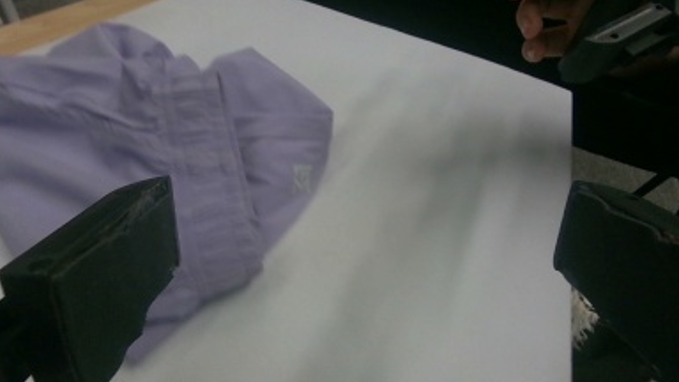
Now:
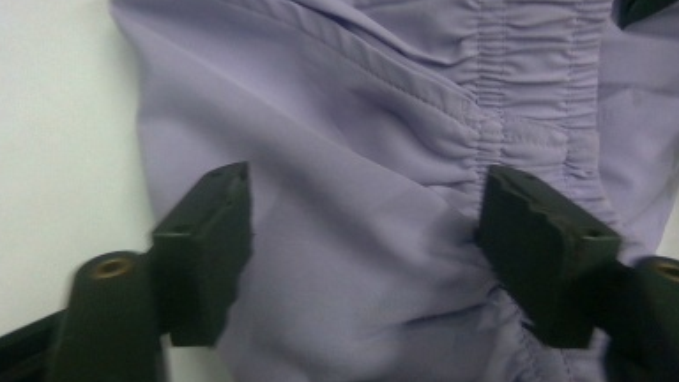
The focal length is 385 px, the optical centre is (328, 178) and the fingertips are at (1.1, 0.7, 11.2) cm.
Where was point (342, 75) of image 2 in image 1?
[105, 142]
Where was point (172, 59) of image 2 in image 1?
[13, 147]
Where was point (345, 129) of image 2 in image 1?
[113, 169]
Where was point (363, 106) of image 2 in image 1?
[119, 156]
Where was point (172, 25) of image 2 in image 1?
[15, 130]
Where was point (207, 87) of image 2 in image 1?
[36, 160]
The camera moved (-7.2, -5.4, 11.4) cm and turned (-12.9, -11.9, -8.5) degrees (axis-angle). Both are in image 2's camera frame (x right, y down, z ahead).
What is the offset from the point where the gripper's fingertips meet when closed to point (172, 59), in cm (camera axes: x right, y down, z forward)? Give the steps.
In image 1: (13, 147)
Lens distortion: too large to triangulate
Depth ≈ 13.2 cm
Right of the camera = (x - centre x) × depth / focal length = (172 - 328) × 13.2 / 385 = -5.3 cm
Down from the camera = (y - centre y) × depth / focal length = (59 - 178) × 13.2 / 385 = -4.1 cm
From the fingertips = (right, down, depth) - fingertips = (-5.3, -4.1, 13.2) - (1.1, 0.7, 11.2) = (-6.4, -4.8, 2.0) cm
If I closed now, would that point be between the fingertips? no
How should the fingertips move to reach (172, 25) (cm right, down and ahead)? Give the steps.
In image 1: (15, 130)
Lens distortion: too large to triangulate
Depth ≈ 14.3 cm
Right of the camera = (x - centre x) × depth / focal length = (172 - 328) × 14.3 / 385 = -5.8 cm
Down from the camera = (y - centre y) × depth / focal length = (25 - 178) × 14.3 / 385 = -5.7 cm
From the fingertips = (right, down, depth) - fingertips = (-5.8, -5.7, 14.3) - (1.1, 0.7, 11.2) = (-6.9, -6.4, 3.1) cm
If I closed now, would that point be between the fingertips? no
